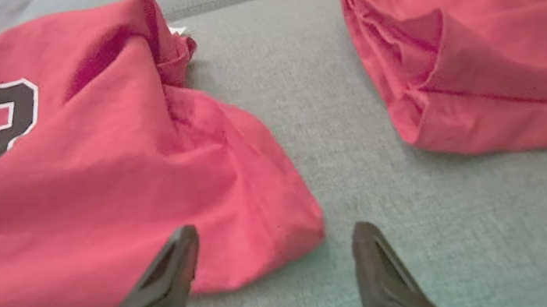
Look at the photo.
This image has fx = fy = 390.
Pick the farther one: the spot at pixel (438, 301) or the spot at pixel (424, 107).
the spot at pixel (424, 107)
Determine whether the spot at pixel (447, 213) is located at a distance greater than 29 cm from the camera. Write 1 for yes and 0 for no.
0
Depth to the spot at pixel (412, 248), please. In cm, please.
12.8 cm
